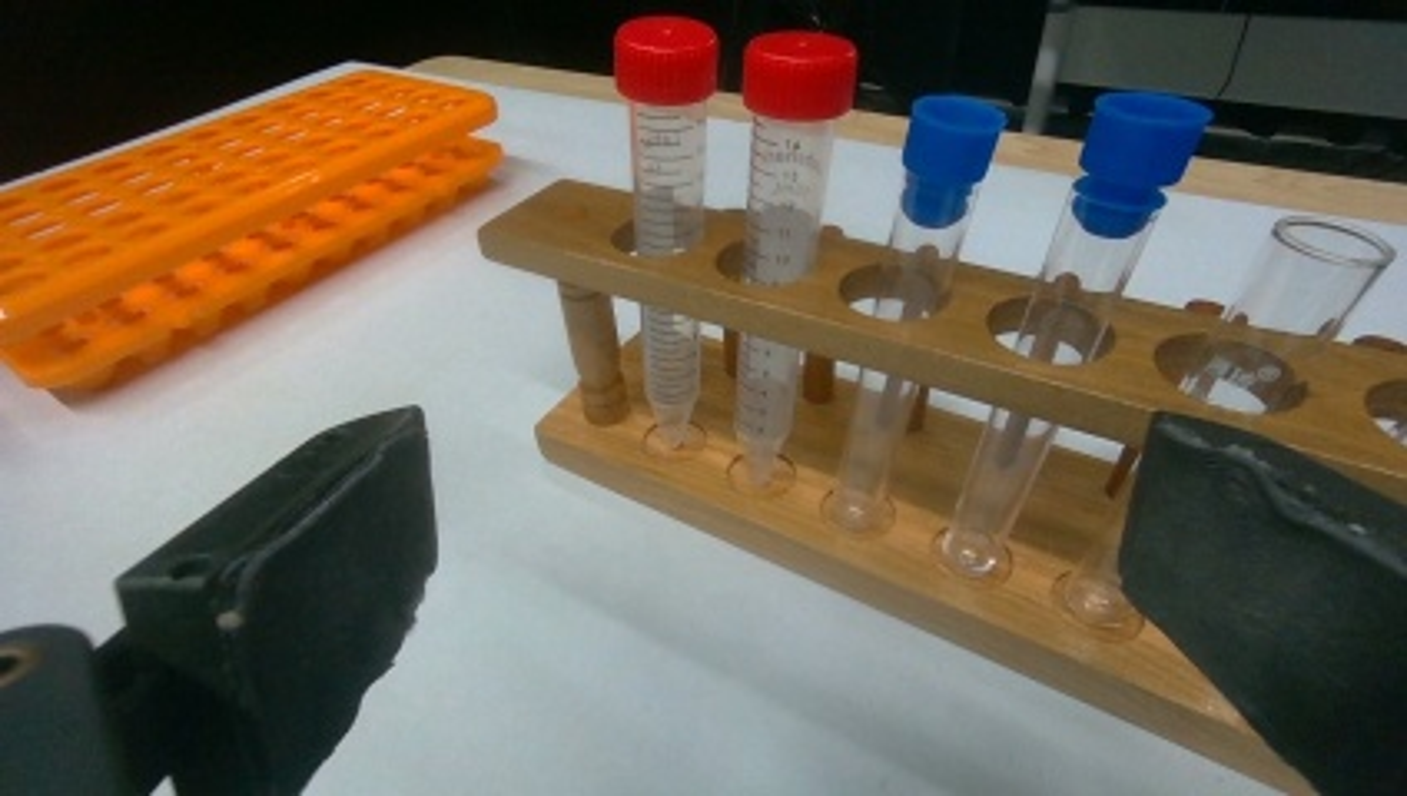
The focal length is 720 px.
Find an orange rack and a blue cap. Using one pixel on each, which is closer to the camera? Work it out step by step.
Orange rack: at (174, 233), depth ≈ 28.4 cm
Blue cap: at (954, 124), depth ≈ 12.2 cm
Depths: 12.2 < 28.4
Closer to the camera: blue cap
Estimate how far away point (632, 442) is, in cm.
22.1
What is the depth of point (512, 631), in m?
0.193
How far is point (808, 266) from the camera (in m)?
0.154
